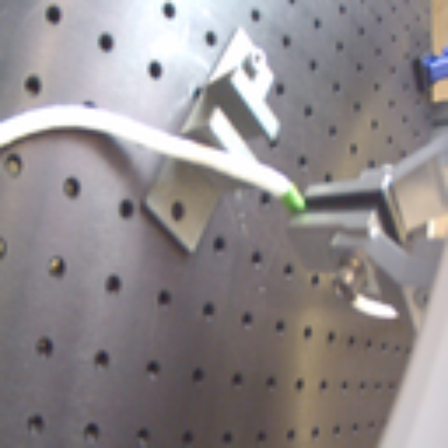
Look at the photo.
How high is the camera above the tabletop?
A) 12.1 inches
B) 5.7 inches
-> B
